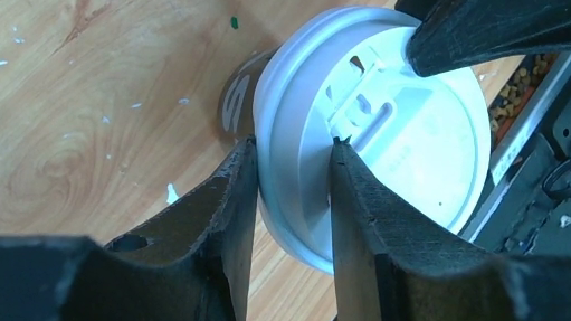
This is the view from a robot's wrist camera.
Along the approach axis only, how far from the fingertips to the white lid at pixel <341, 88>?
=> 0.7 cm
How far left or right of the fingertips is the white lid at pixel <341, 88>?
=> Right 1.3 cm
